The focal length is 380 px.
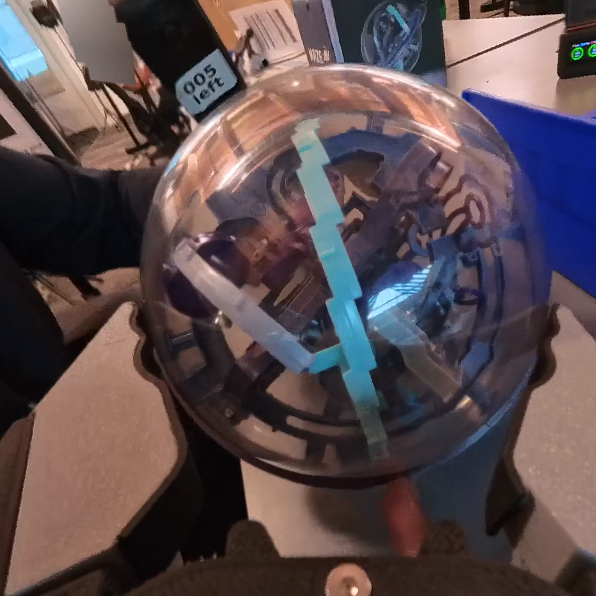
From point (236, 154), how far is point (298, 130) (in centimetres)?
2.0

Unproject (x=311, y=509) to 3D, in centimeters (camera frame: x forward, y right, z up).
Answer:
(17.5, 0.8, -10.0)

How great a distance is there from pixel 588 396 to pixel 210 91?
27.9cm

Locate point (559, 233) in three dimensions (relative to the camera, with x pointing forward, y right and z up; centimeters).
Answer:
(21.2, 15.6, 3.8)

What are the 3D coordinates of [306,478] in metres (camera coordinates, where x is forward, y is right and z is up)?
(0.118, 0.004, -0.058)

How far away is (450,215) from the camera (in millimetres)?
106

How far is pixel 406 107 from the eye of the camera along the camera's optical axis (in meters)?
0.117

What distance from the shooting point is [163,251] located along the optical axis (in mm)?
122

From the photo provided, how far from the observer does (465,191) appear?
0.107 meters

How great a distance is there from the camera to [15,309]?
0.344 metres

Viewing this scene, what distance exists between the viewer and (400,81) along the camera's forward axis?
0.122m

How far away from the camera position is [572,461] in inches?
2.49

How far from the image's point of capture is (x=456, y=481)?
0.158 metres

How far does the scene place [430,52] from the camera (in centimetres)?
58.8

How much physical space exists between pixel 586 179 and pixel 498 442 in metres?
0.133
